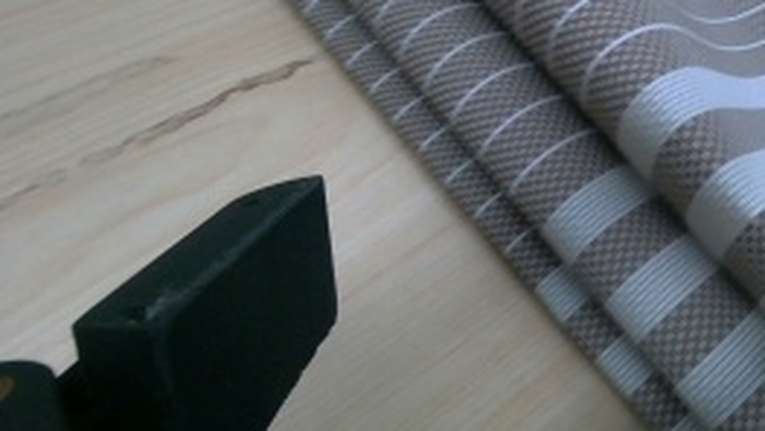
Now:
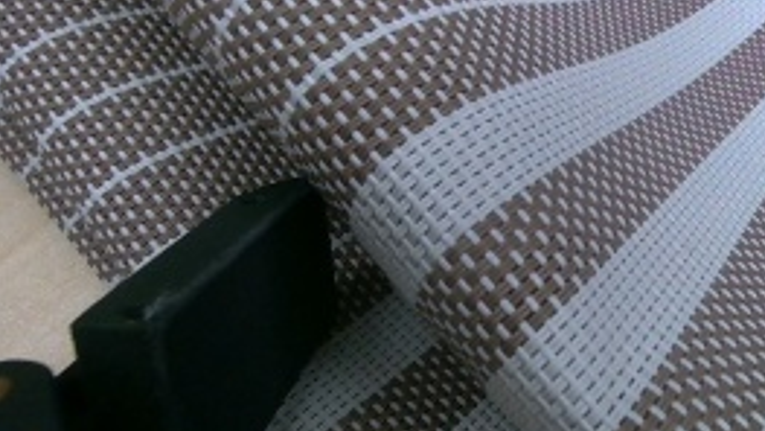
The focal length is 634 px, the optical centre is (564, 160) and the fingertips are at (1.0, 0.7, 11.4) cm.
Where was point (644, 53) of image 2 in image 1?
[747, 84]
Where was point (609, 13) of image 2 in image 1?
[726, 58]
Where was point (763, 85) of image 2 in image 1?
out of view
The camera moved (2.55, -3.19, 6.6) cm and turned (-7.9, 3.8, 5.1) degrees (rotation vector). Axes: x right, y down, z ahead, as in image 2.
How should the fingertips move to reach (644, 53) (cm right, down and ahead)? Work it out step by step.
Match in image 1: (747, 84)
Lens distortion: small
Without the rotation = (747, 84) rotated by (7.9, -3.8, -5.1) degrees = (695, -19)
Disparity in y = -19 - 53 = -72 px
Pixels from centre = -19 - 160 = -179 px
Depth = (focal length * move down - pixels from centre * move ahead) / disparity = (634 * (-3.19) - (-179) * 6.6) / (-72) = (-2022.46 - (-1181.4)) / (-72) = -841.06 / (-72) = 11.7 cm
Right of the camera = (x - centre x) * depth / focal length = (644 - 564) * 11.7 / 634 = 1.5 cm
Down from the camera = (y - centre y) * depth / focal length = (53 - 160) * 11.7 / 634 = -2.0 cm
From the fingertips = (right, down, depth) - fingertips = (1.5, -2.0, 11.7) - (1.0, 0.7, 11.4) = (0.5, -2.7, 0.3) cm
Between the fingers? no
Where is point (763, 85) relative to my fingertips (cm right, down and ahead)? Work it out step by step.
Match in image 1: out of view, so can't triangulate
Depth: about 12.3 cm
Right of the camera = (x - centre x) * depth / focal length = (763 - 564) * 12.3 / 634 = 3.9 cm
Down from the camera = (y - centre y) * depth / focal length = (85 - 160) * 12.3 / 634 = -1.5 cm
From the fingertips = (right, down, depth) - fingertips = (3.9, -1.5, 12.3) - (1.0, 0.7, 11.4) = (2.9, -2.2, 0.9) cm
Between the fingers? no
